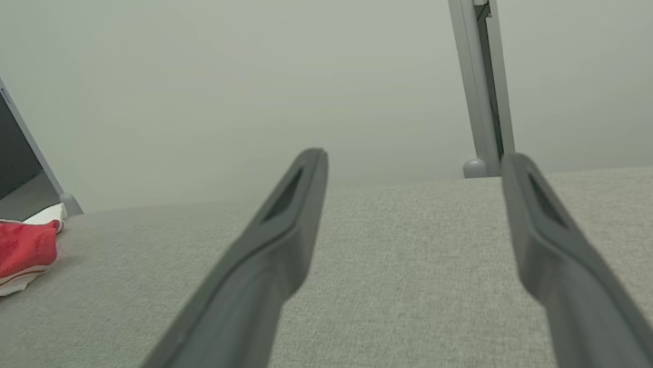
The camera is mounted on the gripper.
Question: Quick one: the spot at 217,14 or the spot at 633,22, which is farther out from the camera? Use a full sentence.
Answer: As for the spot at 633,22 and the spot at 217,14, the farther away is the spot at 217,14.

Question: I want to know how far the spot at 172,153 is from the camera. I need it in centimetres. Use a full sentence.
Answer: The picture puts the spot at 172,153 at a depth of 97.4 cm.

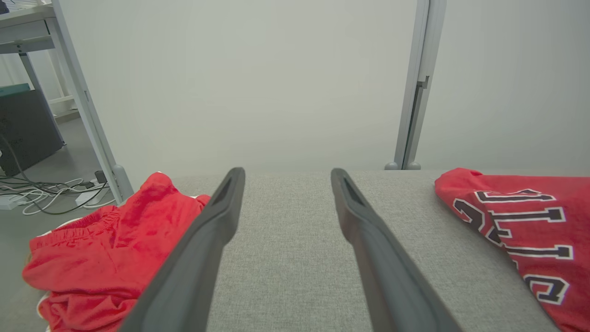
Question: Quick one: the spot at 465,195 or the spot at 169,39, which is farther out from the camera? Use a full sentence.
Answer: As for the spot at 169,39 and the spot at 465,195, the farther away is the spot at 169,39.

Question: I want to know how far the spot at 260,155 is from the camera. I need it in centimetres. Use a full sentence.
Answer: The picture puts the spot at 260,155 at a depth of 74.9 cm.

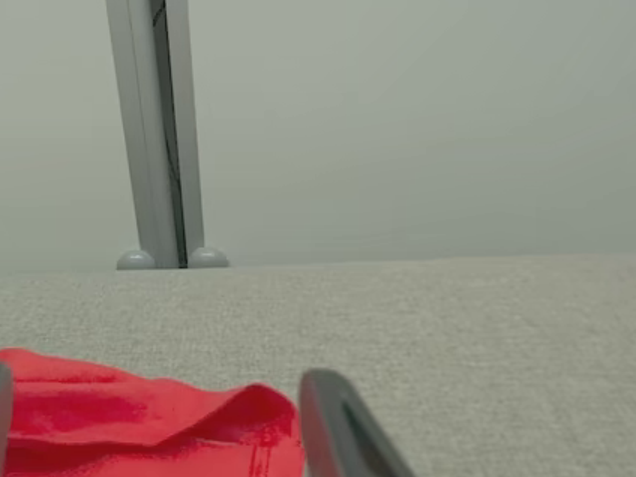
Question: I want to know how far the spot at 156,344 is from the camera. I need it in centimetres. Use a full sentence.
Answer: The picture puts the spot at 156,344 at a depth of 32.1 cm.

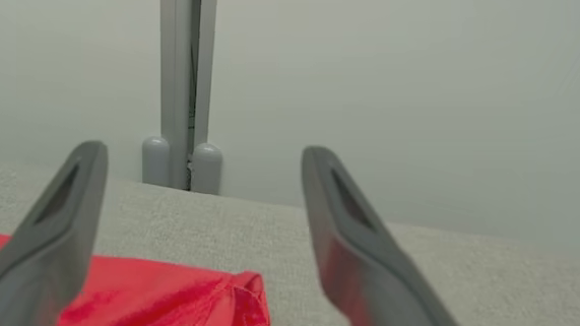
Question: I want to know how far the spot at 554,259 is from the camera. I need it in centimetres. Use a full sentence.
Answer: The picture puts the spot at 554,259 at a depth of 37.9 cm.

